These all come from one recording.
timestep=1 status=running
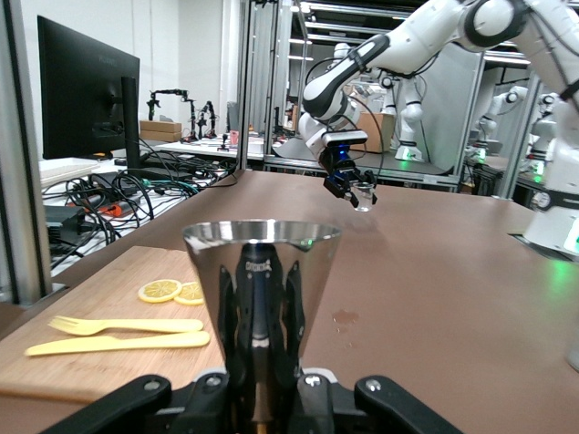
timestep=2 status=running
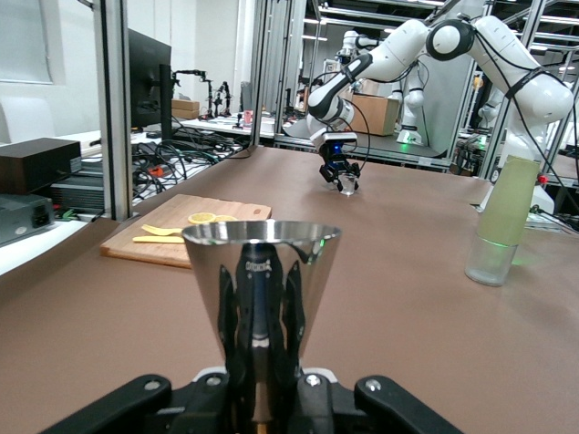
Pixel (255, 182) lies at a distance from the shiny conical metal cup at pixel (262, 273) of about 1.050 m.
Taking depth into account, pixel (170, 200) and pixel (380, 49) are 0.777 m apart.
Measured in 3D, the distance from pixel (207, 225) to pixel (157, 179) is 0.906 m.
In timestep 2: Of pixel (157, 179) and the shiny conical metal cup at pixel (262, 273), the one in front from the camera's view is the shiny conical metal cup at pixel (262, 273).
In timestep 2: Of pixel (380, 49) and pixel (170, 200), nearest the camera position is pixel (170, 200).
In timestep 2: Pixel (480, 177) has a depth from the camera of 1.731 m.
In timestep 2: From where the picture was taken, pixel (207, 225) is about 0.143 m away.
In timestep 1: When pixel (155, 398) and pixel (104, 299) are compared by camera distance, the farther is pixel (104, 299).
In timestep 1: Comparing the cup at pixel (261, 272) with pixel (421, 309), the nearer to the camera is the cup at pixel (261, 272).
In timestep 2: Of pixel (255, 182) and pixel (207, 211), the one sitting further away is pixel (255, 182).
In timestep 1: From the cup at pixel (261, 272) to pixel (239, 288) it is 0.008 m.
